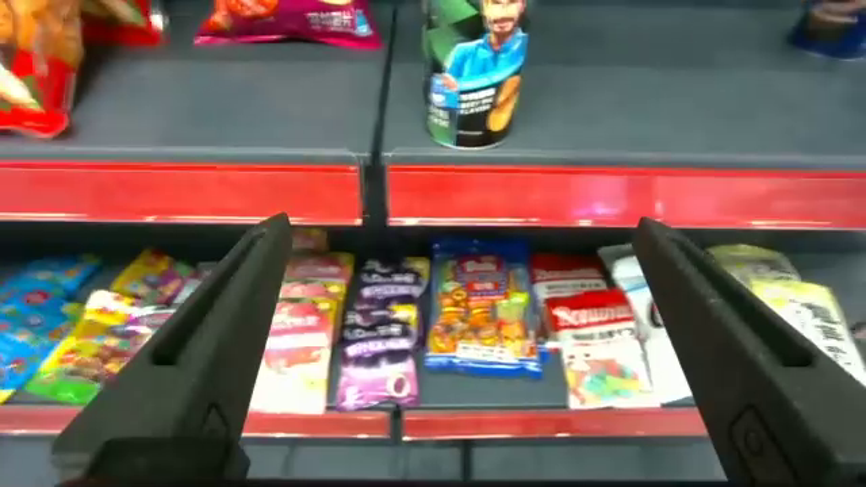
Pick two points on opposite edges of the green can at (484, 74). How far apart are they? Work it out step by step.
Actual size ≈ 5.8 cm
Endpoints: (426, 74), (521, 74)
Apparent size = 521 - 426 = 95 px
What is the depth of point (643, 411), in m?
0.609
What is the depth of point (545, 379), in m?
0.622
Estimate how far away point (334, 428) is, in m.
0.597
